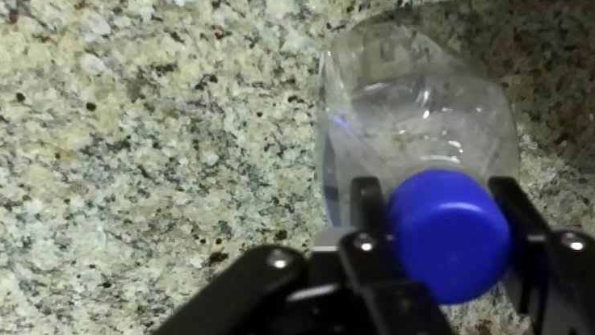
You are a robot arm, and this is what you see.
The offset in depth of pixel (238, 126) relative to the cap at (451, 232) is 20 centimetres.
Taking depth into account, the cap at (451, 232) and pixel (238, 126) are 21 centimetres apart.
Measured from the camera, pixel (546, 166) is 39 centimetres away.
